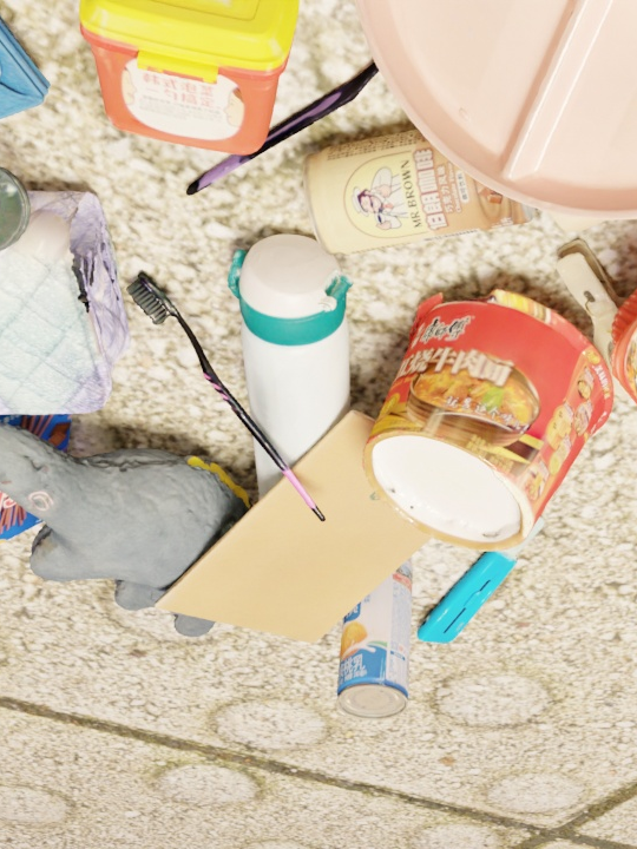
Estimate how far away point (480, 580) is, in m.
0.889
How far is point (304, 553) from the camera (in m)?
0.748
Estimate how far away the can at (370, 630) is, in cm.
83.9
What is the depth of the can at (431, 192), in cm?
57.6
